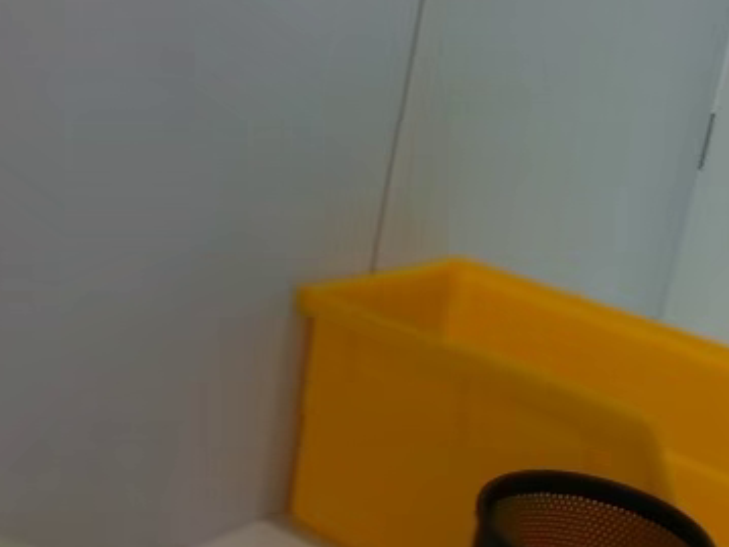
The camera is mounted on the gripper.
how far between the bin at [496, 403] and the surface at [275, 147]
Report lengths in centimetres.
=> 14.6 cm
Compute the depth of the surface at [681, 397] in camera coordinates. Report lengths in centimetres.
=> 60.3 cm
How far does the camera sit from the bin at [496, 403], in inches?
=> 20.4 in
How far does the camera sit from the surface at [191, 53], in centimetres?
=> 48.4 cm
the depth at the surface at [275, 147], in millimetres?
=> 540 mm
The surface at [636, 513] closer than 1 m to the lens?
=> Yes
